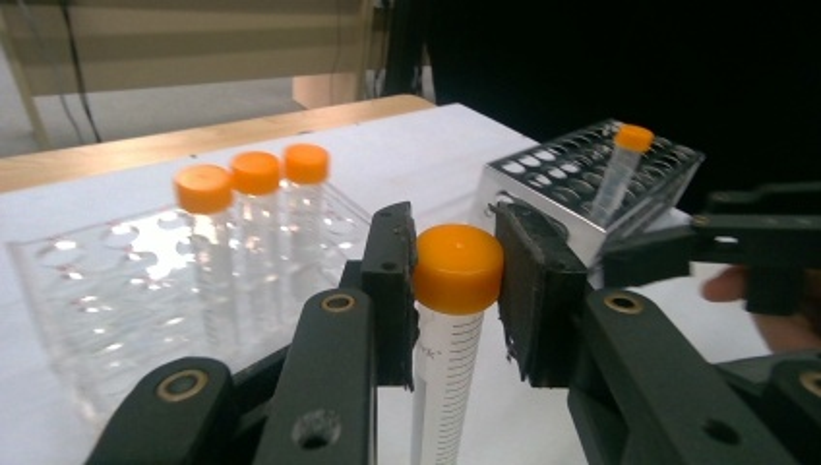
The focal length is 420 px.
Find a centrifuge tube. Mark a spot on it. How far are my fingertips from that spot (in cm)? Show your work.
Where the fingertips would meet: pixel (445, 260), depth ≈ 11.4 cm
Centrifuge tube: pixel (634, 138), depth ≈ 27.2 cm
Forward = object depth - fingertip depth = 27.2 - 11.4 = 15.8 cm
Right of the fingertips ≈ 13.6 cm
Down from the fingertips ≈ -6.9 cm
Distance = √(forward² + right² + down²) = √(15.8² + 13.6² + (-6.9)²) = 22.0 cm
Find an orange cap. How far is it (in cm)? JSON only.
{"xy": [204, 179], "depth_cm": 16.3}
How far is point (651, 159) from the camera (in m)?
0.38
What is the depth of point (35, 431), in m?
0.19
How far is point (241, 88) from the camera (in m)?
2.40
